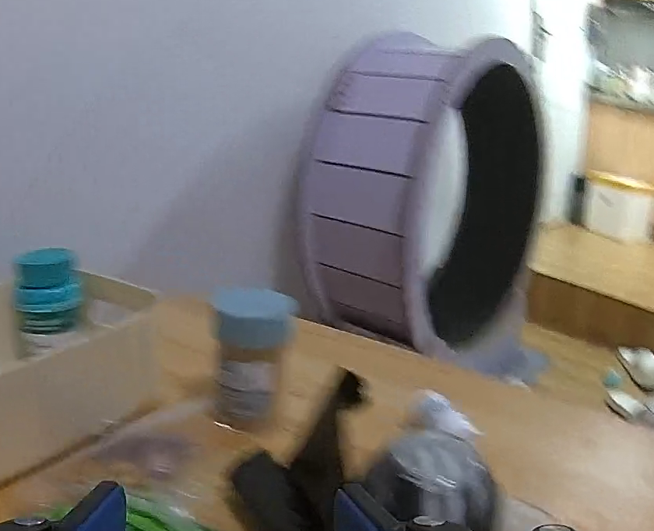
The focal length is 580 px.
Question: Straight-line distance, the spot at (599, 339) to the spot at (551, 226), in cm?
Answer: 112.8 centimeters

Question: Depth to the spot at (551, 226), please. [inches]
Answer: 116.9 inches

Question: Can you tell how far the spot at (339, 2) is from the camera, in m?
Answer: 1.378 meters

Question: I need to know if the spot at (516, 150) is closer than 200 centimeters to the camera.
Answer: yes

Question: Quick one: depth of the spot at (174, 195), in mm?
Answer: 1134 millimeters

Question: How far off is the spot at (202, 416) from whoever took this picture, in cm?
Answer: 35.9 centimeters

